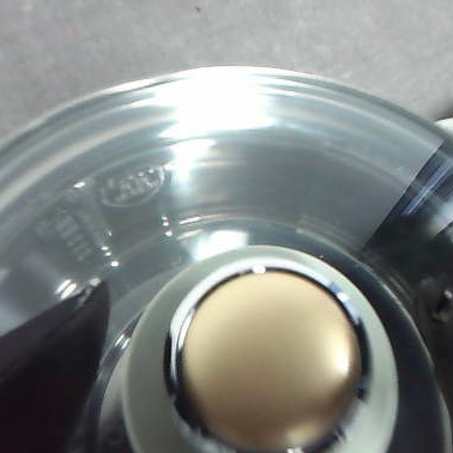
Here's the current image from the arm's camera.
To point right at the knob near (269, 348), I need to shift 1 millimetre right and 5 millimetres down.
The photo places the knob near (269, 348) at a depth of 121 millimetres.
